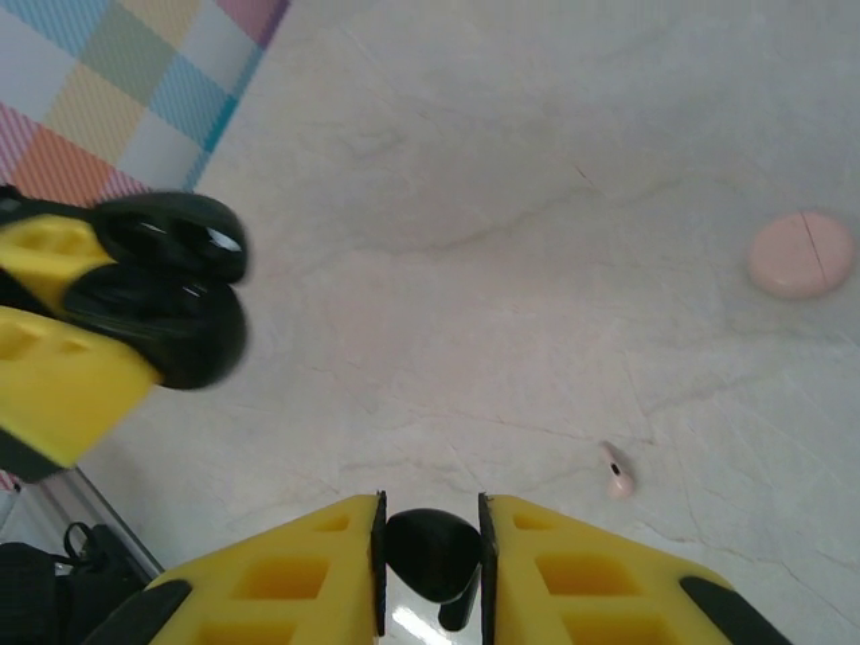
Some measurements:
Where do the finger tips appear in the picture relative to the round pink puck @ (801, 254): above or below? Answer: The finger tips appear below the round pink puck @ (801, 254) in the picture.
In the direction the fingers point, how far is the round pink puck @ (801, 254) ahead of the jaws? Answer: Close to 20.5 cm.
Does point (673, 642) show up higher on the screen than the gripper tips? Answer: No.
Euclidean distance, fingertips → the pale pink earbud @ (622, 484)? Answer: Estimated at 25.1 cm.
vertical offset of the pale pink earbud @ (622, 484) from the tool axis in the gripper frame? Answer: Move 14.8 cm down.
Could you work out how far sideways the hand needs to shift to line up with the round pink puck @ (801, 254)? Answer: Roughly 20.3 cm to the right.
